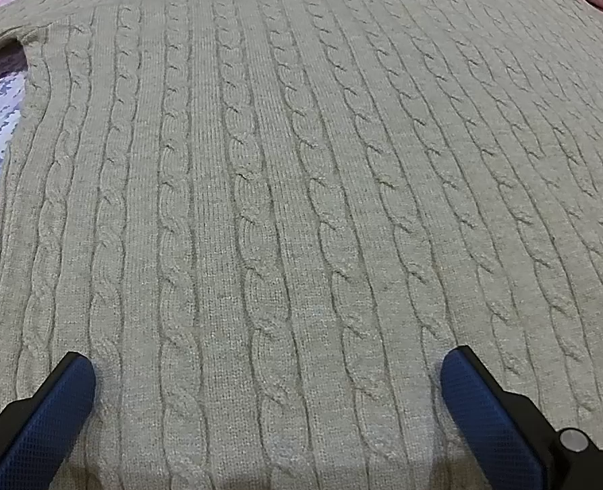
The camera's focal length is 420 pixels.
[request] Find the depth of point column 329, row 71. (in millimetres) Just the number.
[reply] 180
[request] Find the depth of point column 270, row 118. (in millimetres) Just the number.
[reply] 159
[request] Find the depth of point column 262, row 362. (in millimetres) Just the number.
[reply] 110
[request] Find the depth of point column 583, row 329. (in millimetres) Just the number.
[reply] 119
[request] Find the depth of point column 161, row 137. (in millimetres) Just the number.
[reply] 151
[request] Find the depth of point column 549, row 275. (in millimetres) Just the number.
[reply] 130
